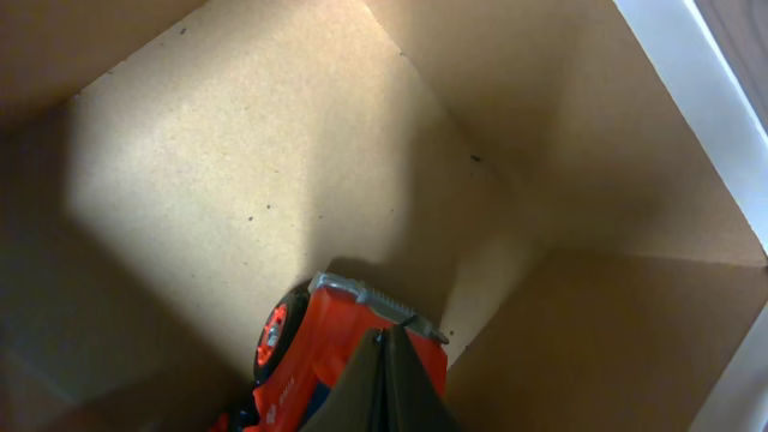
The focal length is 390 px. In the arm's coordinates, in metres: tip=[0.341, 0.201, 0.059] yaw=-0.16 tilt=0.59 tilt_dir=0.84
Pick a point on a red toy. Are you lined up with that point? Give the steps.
Red toy: pixel (321, 319)
Where the gripper would land: (341, 324)
Error right in the image ≈ -0.006 m
Error up in the image ≈ 0.001 m
Image right, in the arm's axes = (cos(yaw), sin(yaw)) = (cos(-0.16), sin(-0.16)) = (0.987, -0.159)
Image up, in the arm's axes = (-sin(yaw), cos(yaw)) = (0.159, 0.987)
Move = error right * image right + error up * image up = -0.006 * (0.987, -0.159) + 0.001 * (0.159, 0.987) = (-0.006, 0.002) m
Target = tip + move = (0.341, 0.201) + (-0.006, 0.002) = (0.335, 0.203) m
Distance to move = sqrt((-0.006)^2 + 0.002^2) = 0.006 m
Lined up (within 0.02 m)? 0.006 < 0.02, so yes
